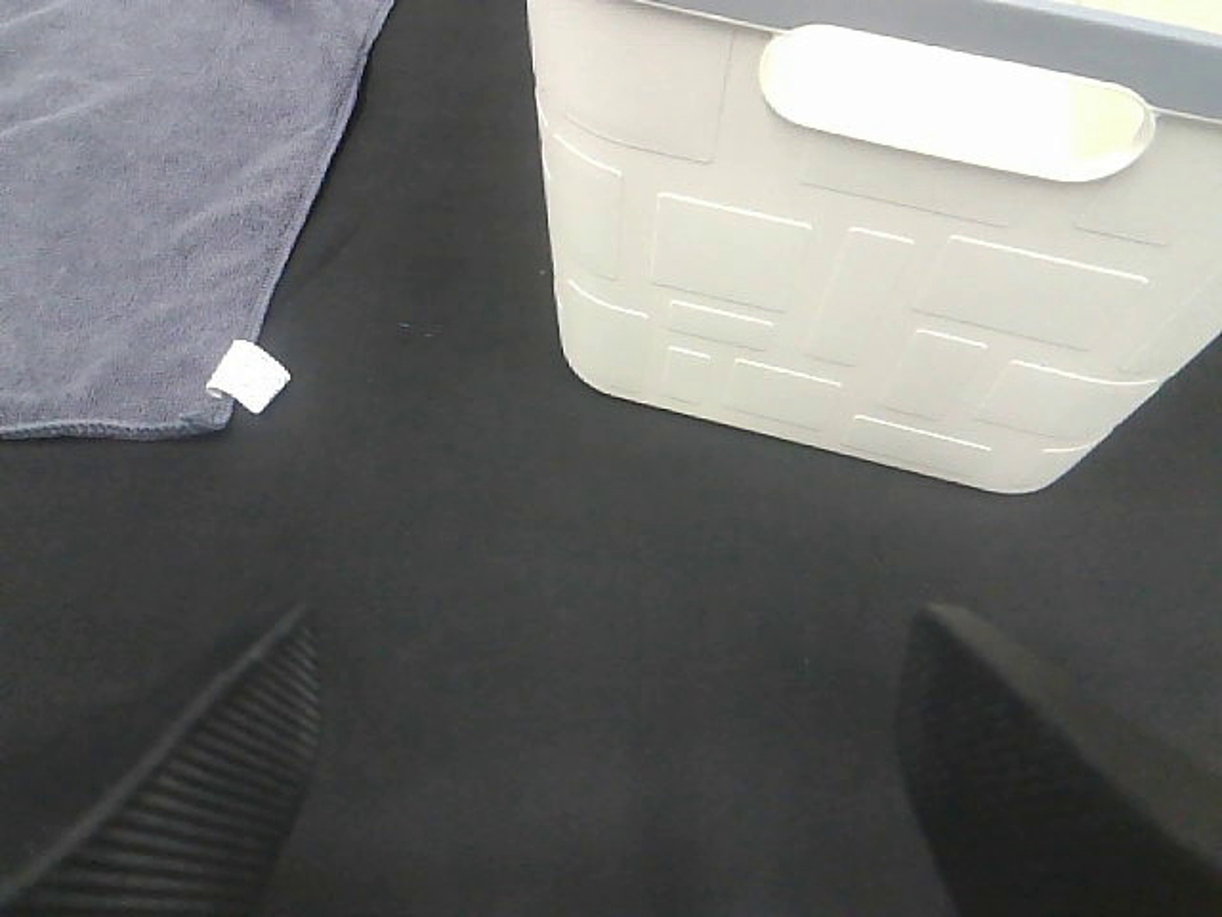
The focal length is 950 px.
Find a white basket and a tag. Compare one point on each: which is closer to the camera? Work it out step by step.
White basket: at (799, 258), depth ≈ 28.9 cm
Tag: at (249, 373), depth ≈ 38.7 cm
Depths: 28.9 < 38.7
Answer: white basket
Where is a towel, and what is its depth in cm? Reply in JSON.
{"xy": [172, 128], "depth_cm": 46.8}
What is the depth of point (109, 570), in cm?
34.0
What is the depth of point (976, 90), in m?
0.22
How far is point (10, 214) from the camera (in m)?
0.43
